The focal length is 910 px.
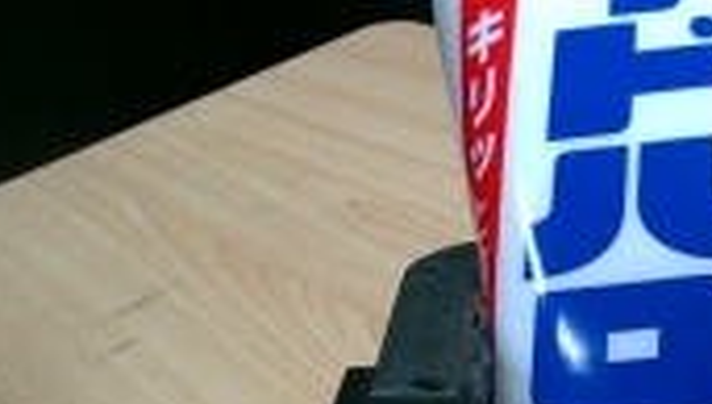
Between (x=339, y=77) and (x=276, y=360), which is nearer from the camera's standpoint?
(x=276, y=360)

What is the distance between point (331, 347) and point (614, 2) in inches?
9.53

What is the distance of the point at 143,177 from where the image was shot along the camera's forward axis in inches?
17.93

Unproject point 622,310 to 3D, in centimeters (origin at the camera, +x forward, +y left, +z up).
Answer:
(8.1, -2.5, -1.0)

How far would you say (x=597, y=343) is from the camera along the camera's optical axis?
0.266 ft

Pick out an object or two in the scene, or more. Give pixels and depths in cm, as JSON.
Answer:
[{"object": "tube", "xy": [622, 239], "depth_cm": 8.3}]

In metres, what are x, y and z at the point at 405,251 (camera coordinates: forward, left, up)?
(0.362, -0.021, -0.020)

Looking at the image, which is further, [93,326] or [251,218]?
[251,218]

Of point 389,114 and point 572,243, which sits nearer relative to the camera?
point 572,243

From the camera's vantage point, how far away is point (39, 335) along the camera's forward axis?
1.164 ft

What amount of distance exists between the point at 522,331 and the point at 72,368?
277mm

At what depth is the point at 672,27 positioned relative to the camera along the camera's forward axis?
0.09 m

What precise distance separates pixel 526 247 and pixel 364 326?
241mm

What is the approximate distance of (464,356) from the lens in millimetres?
79

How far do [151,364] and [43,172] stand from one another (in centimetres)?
18.5

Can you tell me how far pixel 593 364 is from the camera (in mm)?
81

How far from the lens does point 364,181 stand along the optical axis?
41.9 centimetres

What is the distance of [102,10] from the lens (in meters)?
1.30
